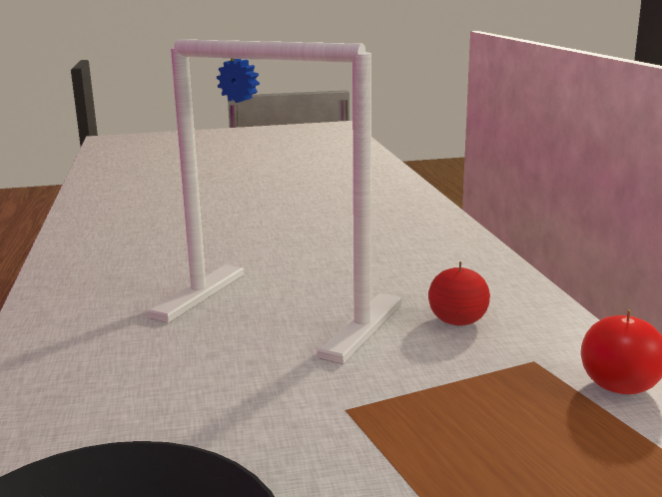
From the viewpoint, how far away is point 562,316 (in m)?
0.875

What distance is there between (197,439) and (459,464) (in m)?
0.223

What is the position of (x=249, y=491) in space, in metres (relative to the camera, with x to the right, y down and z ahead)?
(-0.058, 0.171, 0.534)

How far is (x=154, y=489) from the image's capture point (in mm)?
568

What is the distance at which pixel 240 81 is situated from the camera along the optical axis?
816mm

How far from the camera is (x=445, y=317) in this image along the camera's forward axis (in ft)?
2.747

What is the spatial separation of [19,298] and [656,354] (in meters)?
0.728

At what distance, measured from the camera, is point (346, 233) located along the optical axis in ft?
3.800

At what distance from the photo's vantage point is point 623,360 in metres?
0.683

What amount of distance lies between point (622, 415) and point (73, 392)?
511mm

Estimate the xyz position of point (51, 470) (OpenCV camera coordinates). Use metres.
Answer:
(-0.206, 0.164, 0.556)

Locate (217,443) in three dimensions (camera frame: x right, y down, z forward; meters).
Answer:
(-0.098, 0.167, 0.651)

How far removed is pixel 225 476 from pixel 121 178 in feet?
3.416

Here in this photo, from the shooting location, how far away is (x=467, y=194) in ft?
6.942

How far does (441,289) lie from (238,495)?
1.215 ft

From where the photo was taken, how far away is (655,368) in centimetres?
68.5

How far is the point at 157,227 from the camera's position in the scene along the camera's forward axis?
1.199 metres
